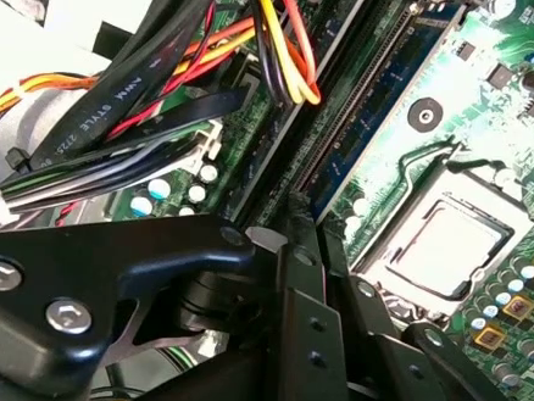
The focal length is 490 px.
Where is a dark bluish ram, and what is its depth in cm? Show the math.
Pixel: (427, 31)
Edge pixels: (312, 198), (444, 8)
Apparent span = √((444 - 312)² + (198 - 8)²) = 231 px
True span ≈ 7.1 cm
Distance = focal length · true span / apparent span = 490 · 7.1 / 231 = 15.1 cm
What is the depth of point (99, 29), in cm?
11.0
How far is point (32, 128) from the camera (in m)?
0.182
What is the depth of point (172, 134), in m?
0.132
